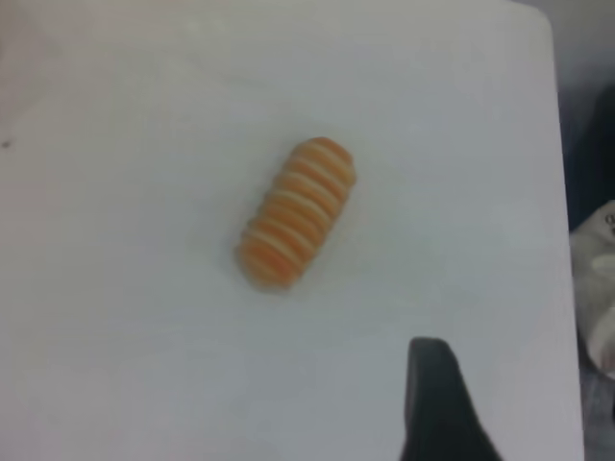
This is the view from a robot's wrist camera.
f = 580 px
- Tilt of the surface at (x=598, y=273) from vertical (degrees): 52
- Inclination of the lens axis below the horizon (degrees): 63
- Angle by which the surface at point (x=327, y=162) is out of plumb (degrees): 81
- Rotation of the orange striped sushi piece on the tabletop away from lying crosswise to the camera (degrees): 63
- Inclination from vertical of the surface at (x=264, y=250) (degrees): 73
